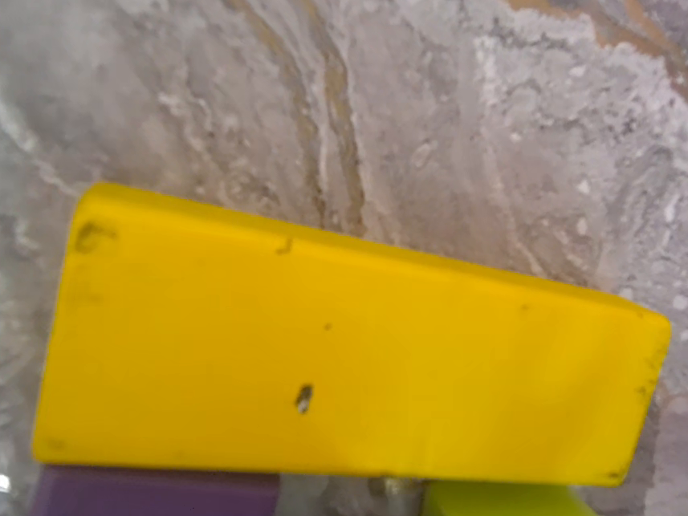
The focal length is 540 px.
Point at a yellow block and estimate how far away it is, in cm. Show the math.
Location: (254, 345)
Opposite edges: (330, 472), (378, 245)
Apparent size = sqrt((378 - 330)**2 + (472 - 245)**2) = 232 px
Physical size ~ 3.0 cm
Distance = focal length * physical size / apparent size = 540 * 3.0 / 232 = 7.0 cm
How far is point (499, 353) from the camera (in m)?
0.079
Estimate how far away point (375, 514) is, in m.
0.096
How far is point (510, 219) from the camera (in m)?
0.094
